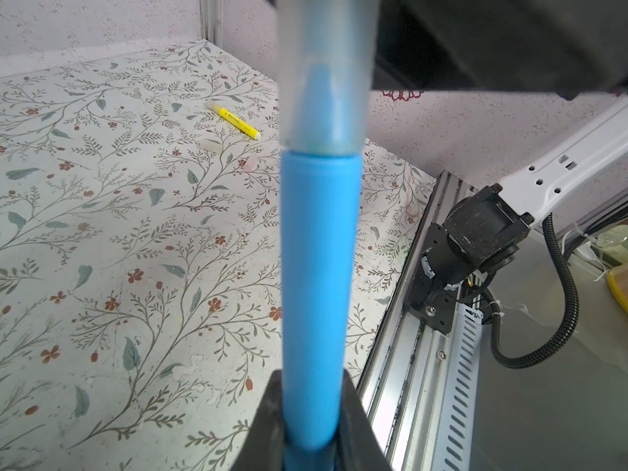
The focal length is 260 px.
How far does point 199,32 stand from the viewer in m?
0.727

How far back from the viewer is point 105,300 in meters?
0.284

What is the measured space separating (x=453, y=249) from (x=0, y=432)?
1.629 feet

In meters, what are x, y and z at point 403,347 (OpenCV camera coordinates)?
(0.116, 0.138, 0.348)

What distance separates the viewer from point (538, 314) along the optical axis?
44.2 centimetres

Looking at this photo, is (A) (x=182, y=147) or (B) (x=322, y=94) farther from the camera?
(A) (x=182, y=147)

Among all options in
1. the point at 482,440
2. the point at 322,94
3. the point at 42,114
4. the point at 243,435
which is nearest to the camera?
the point at 322,94

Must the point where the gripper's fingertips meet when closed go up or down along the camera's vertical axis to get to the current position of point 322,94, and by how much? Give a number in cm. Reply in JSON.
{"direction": "up", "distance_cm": 6.9}

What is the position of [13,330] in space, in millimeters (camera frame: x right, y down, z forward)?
(-284, 84, 247)

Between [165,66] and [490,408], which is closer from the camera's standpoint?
[490,408]

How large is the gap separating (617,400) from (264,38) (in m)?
0.965

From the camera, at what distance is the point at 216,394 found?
263 millimetres

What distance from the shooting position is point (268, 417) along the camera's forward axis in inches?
2.77

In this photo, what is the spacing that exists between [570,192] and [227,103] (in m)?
0.584

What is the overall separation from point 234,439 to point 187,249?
20.8cm

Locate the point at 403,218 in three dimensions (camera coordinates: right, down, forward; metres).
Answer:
(0.168, -0.030, 0.500)

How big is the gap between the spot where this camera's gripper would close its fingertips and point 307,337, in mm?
49

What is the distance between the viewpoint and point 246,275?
1.132 feet

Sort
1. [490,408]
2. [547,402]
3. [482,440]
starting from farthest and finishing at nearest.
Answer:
[547,402] → [490,408] → [482,440]

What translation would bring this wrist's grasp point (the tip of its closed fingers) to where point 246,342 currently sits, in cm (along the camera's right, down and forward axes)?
(-7.5, 6.2, 20.4)

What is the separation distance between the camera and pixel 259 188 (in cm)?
44.2

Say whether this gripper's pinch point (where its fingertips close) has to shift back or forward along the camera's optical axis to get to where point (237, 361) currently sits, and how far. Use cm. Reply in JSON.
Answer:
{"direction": "forward", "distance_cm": 19.0}

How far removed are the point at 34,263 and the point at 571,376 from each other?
70.7cm

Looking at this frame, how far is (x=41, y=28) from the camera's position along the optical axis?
47.1cm

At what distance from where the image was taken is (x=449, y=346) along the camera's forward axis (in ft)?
1.203

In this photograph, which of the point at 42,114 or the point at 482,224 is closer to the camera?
the point at 482,224

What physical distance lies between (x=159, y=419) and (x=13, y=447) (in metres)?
0.102
